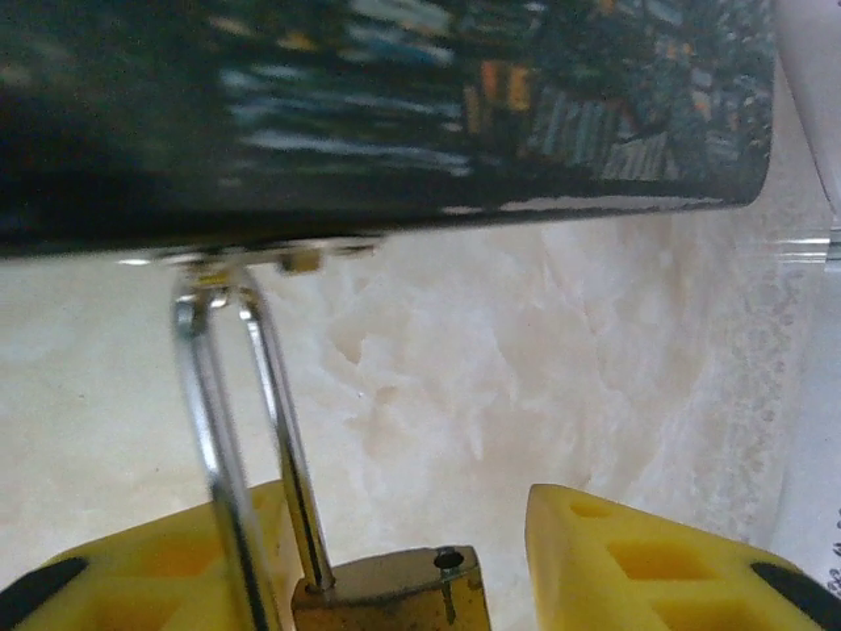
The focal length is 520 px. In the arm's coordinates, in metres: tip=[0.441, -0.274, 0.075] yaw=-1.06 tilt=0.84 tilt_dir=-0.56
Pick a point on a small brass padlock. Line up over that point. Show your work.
Small brass padlock: pixel (394, 594)
Going straight down, the gripper lands at: (264, 437)
Error right in the picture ≈ -0.017 m, after correcting for the viewing angle (in raw pixels, the point is right of the landing spot)
Error up in the picture ≈ -0.002 m
Picture right, in the arm's axes = (cos(yaw), sin(yaw)) = (cos(-1.06), sin(-1.06)) = (0.489, -0.872)
Picture up, in the arm's axes = (-sin(yaw), cos(yaw)) = (0.872, 0.489)
Move = error right × picture right + error up × picture up = -0.017 × (0.489, -0.872) + (-0.002) × (0.872, 0.489) = (-0.010, 0.014) m
Target = tip + move = (0.441, -0.274) + (-0.010, 0.014) = (0.431, -0.260) m
Length of the move = √((-0.010)² + 0.014²) = 0.017 m
Lined up to begin with (within 0.02 m)? 0.017 < 0.02, so yes
